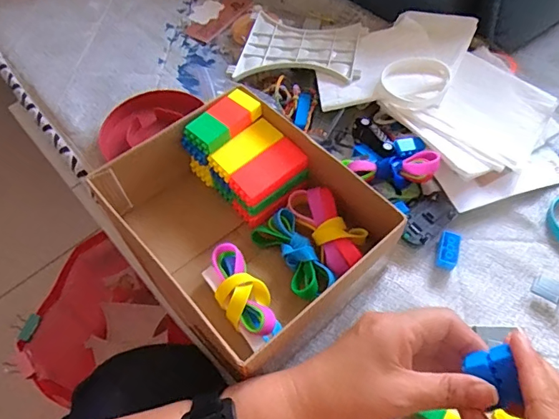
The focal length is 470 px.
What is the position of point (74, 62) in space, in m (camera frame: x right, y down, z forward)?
(-0.262, -0.188, 0.599)

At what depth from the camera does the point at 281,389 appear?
299mm

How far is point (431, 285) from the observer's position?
0.414 m

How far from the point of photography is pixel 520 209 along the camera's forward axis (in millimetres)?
449

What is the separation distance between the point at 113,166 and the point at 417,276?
0.936 ft

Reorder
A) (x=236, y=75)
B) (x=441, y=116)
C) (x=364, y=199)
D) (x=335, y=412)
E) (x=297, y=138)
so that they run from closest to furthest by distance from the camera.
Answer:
1. (x=335, y=412)
2. (x=364, y=199)
3. (x=297, y=138)
4. (x=441, y=116)
5. (x=236, y=75)

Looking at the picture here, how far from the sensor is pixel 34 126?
22.08 inches

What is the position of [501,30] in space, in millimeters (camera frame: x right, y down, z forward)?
(256, -206, 539)

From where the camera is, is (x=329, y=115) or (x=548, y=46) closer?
(x=329, y=115)

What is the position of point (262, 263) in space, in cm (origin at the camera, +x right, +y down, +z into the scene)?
(-1.5, 4.8, 41.7)

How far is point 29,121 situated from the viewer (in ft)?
1.877

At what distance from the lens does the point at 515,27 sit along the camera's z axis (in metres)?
0.537

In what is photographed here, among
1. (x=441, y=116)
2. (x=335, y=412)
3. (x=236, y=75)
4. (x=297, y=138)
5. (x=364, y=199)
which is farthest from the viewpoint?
(x=236, y=75)

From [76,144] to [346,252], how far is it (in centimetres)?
33.6

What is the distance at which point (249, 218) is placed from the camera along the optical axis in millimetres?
432

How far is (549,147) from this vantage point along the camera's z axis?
48.8 centimetres

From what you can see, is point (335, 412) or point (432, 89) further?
point (432, 89)

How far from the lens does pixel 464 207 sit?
17.24 inches

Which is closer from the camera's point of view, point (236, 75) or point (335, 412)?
point (335, 412)

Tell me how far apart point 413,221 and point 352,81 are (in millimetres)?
171

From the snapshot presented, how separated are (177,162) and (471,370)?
308 mm

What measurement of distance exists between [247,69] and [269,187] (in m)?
0.182

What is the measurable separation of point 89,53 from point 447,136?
1.499 feet
